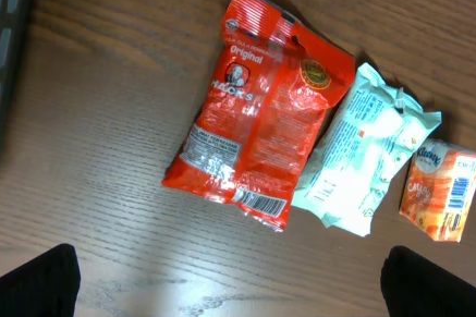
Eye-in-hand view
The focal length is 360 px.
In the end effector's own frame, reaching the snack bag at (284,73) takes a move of 4.2 cm to the right, 0.2 cm up and 18.2 cm forward.
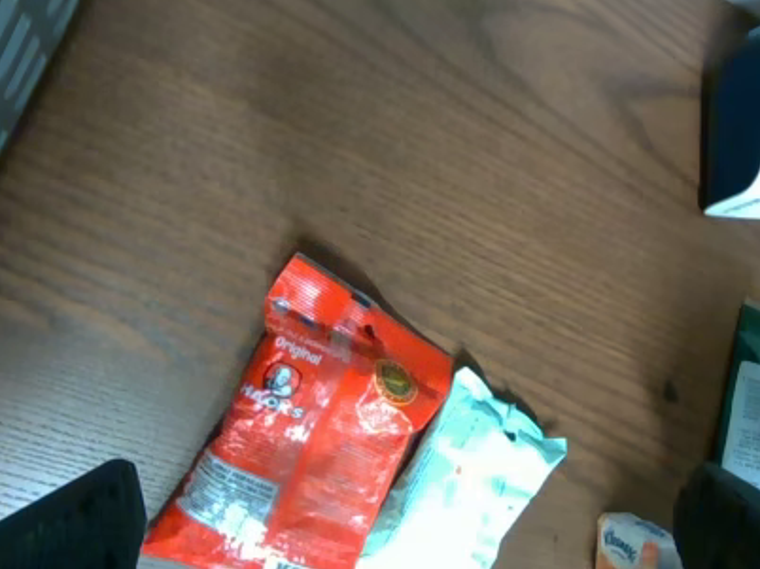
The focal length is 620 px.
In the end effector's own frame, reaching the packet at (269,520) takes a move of 6.5 cm to the left, 16.4 cm down and 14.4 cm forward.
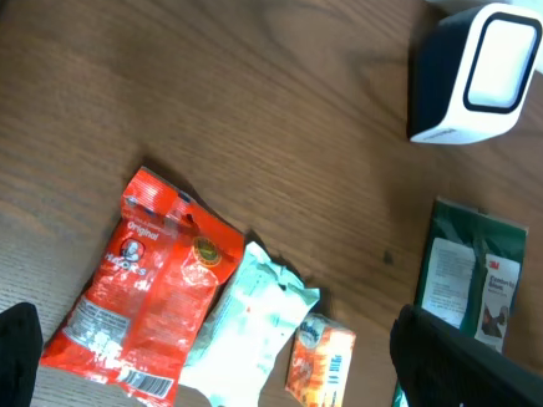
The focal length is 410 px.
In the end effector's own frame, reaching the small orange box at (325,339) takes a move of 9.4 cm to the right, 19.0 cm down and 17.3 cm forward.
